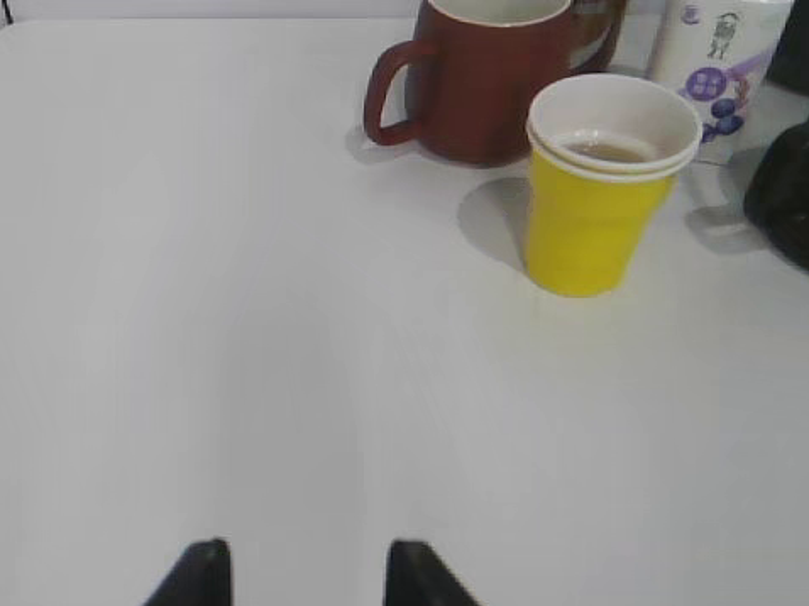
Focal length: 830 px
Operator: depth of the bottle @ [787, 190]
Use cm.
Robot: 38.4 cm
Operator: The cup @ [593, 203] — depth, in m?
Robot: 0.357 m
